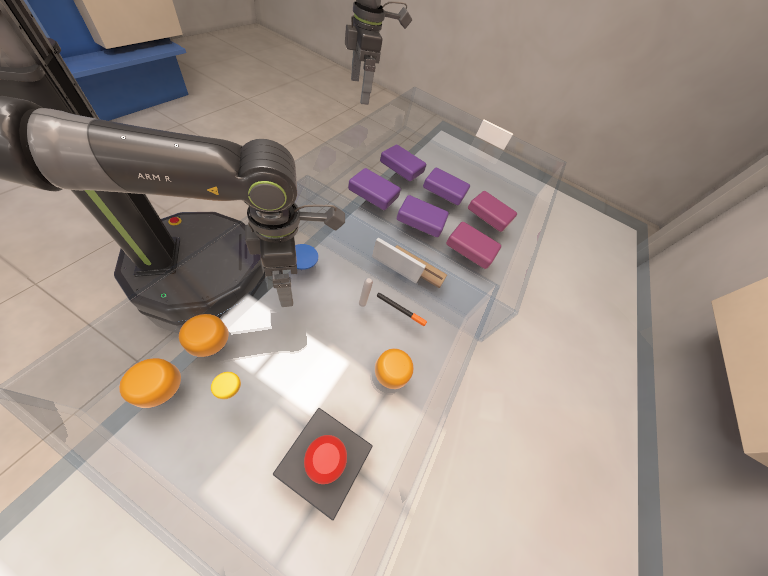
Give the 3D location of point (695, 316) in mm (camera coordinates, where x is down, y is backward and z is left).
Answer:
(94, -924, -1025)

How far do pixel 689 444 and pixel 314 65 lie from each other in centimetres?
371.9

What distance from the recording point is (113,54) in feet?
5.352

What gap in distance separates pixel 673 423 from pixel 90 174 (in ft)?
4.347

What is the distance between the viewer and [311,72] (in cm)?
275.2

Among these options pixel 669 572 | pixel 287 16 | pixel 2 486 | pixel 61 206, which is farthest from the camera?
pixel 287 16

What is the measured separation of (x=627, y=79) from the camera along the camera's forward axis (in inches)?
79.69

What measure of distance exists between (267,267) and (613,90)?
9.553ft

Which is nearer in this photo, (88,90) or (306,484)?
(306,484)

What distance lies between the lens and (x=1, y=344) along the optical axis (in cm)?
106.3

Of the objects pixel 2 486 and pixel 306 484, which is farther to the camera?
pixel 2 486

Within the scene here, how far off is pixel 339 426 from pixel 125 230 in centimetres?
95.5

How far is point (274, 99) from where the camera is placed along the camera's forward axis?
2.358m

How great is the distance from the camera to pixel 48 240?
4.318 feet

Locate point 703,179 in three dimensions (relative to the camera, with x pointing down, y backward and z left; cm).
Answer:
(-84.1, -217.6, -247.6)

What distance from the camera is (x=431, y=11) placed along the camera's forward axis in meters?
2.312

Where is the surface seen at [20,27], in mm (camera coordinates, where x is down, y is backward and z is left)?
(-484, -522, 676)

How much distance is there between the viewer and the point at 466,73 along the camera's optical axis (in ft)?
8.123

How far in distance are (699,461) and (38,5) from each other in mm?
3121

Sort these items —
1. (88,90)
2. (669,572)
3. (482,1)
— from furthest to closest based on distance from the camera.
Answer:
(482,1), (88,90), (669,572)

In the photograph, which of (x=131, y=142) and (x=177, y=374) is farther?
(x=177, y=374)

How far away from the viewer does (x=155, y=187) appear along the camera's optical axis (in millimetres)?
295

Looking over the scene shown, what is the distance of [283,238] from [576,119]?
9.499 ft
